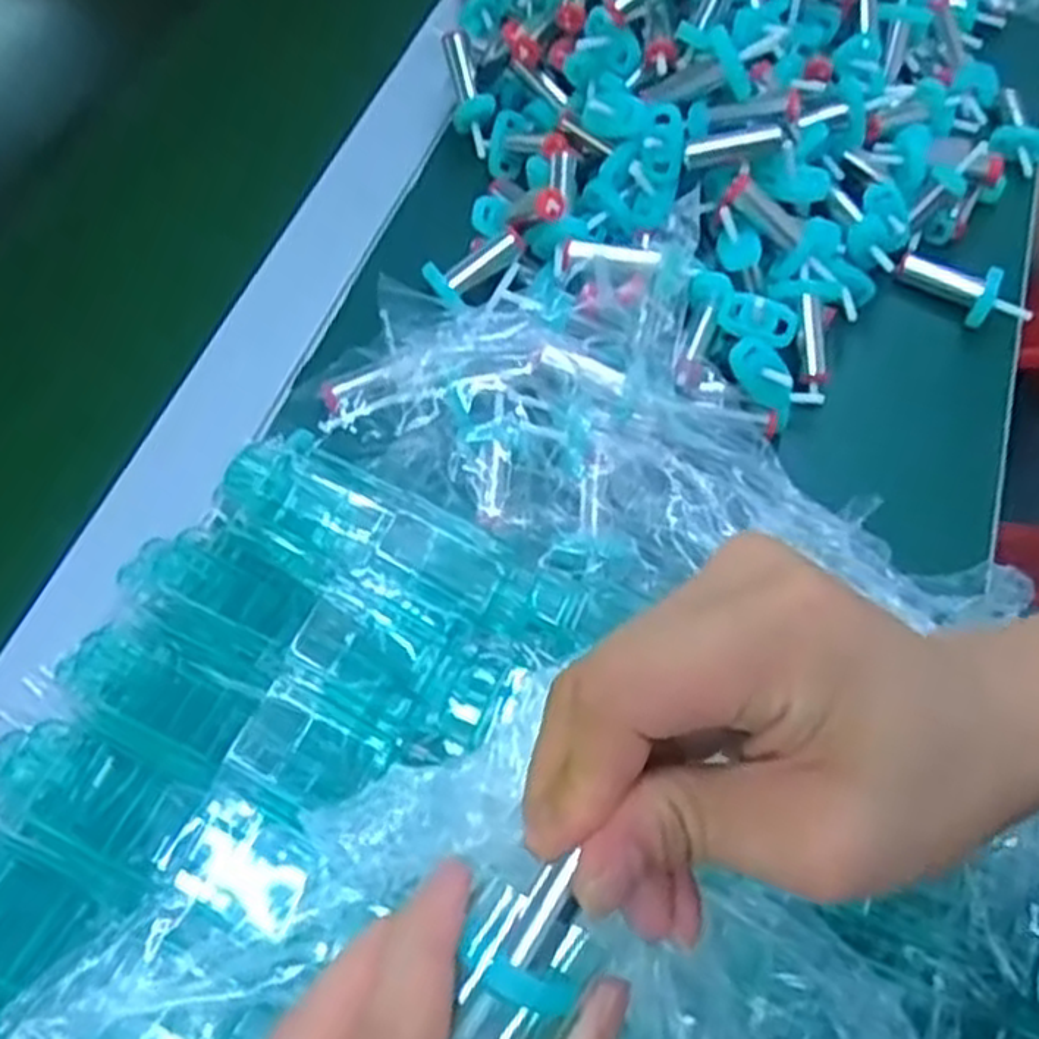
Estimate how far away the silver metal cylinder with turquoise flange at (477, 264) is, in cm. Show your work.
Opposite edges: (424, 280), (522, 240)
Actual size ≈ 4.7 cm
Apparent size = √((522 − 424)² + (280 − 240)²) = 106 px
Focal length ≈ 1000 px
Depth = focal length × actual size ÷ apparent size = 1000 × 4.7 ÷ 106 = 44.3 cm
